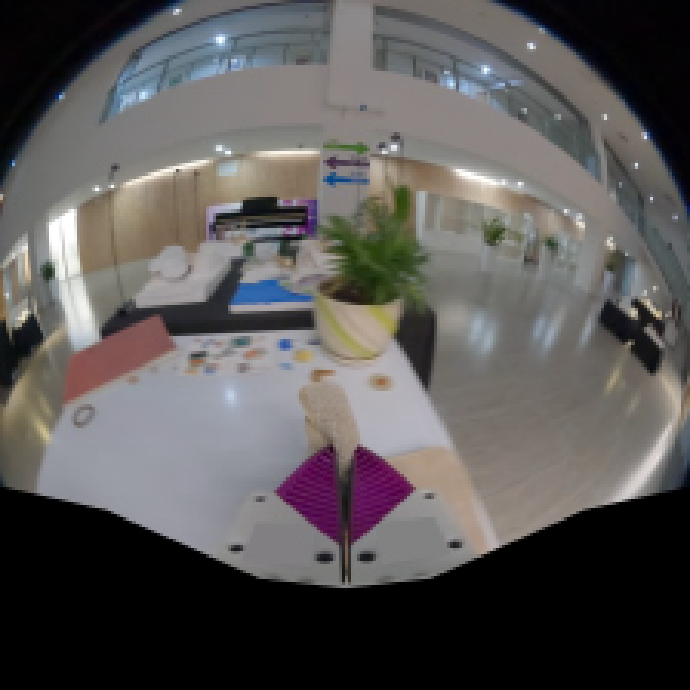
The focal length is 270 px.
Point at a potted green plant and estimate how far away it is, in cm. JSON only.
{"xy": [377, 260], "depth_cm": 45.2}
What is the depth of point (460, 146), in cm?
286.1
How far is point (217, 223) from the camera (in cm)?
326.7
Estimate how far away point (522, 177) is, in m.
3.377
